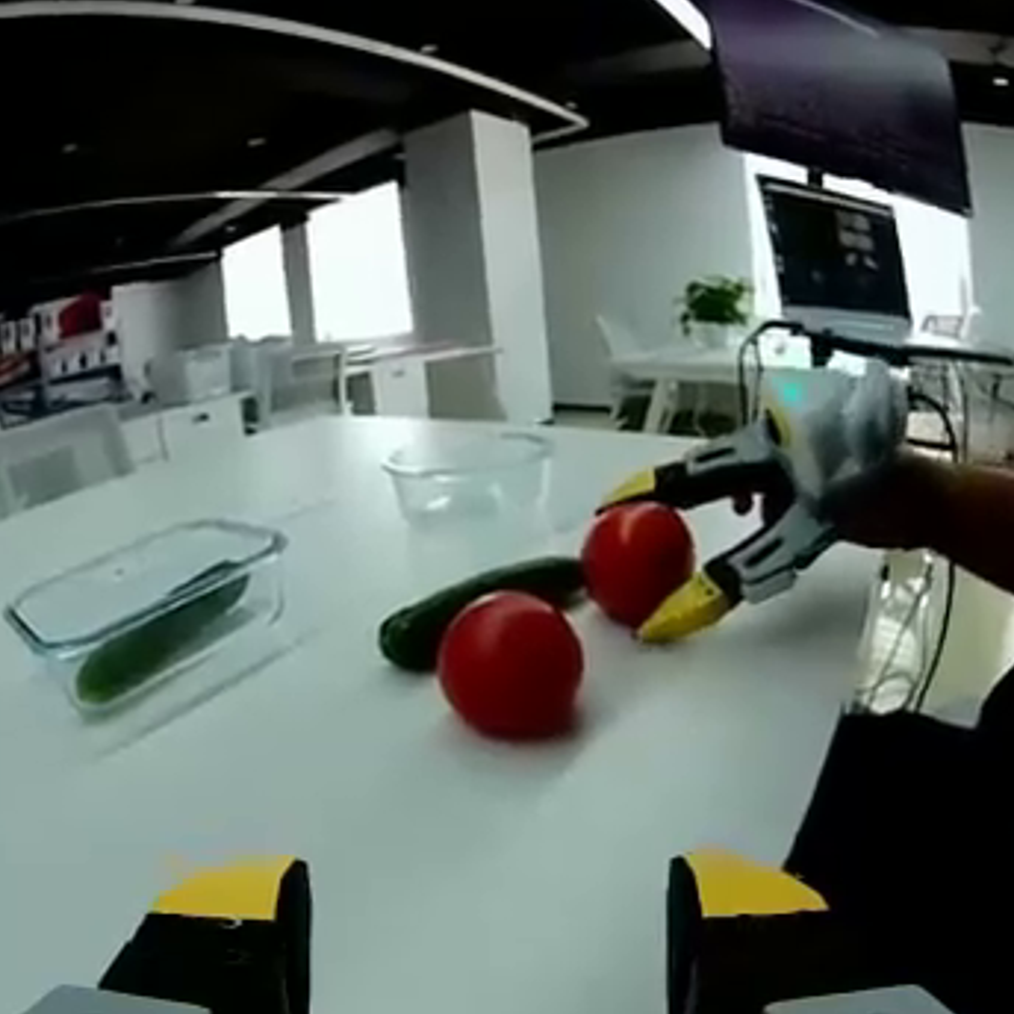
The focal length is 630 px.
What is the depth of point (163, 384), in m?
2.601
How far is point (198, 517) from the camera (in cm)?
70.3
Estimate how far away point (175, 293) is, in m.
5.452
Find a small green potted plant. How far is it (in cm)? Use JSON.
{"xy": [717, 305], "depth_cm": 264.5}
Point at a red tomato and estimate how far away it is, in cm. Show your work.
Location: (508, 649)
Opposite edges: (511, 593), (511, 738)
Size in pixels = 738 - 593 = 145 px
Real size ≈ 6.9 cm
Depth = focal length × real size / size in pixels = 630 × 6.9 / 145 = 30.0 cm
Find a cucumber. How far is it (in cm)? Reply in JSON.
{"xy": [154, 644], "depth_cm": 33.1}
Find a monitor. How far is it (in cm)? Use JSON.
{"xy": [835, 92], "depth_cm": 63.4}
